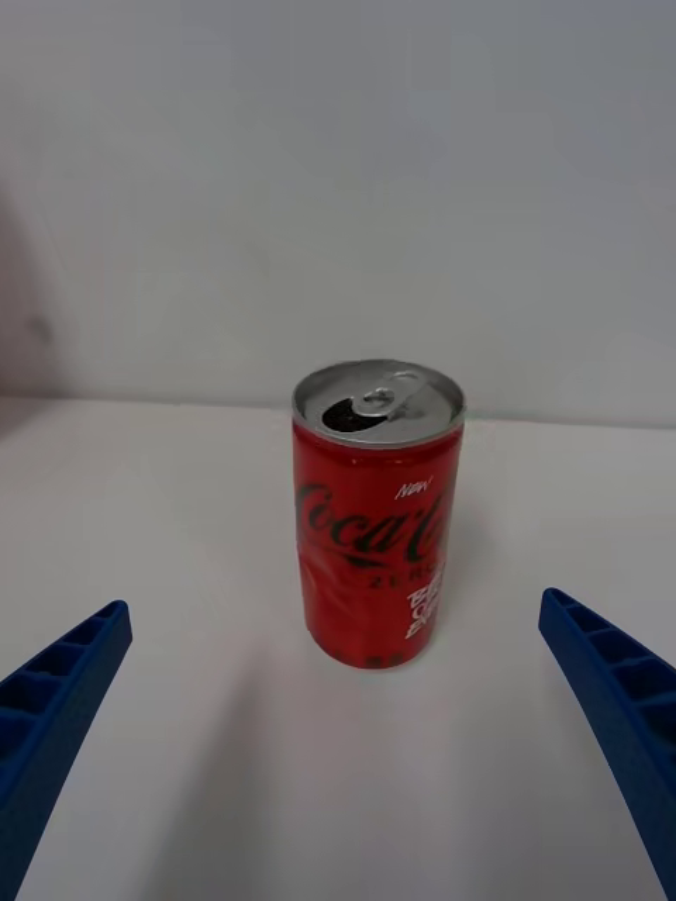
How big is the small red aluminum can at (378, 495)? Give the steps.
True size ~ 11.1 cm
Endpoints: (378, 359), (378, 669)
Apparent size = 669 - 359 = 310 px
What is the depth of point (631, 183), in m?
0.273
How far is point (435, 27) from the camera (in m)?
0.247
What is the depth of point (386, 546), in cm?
16.6
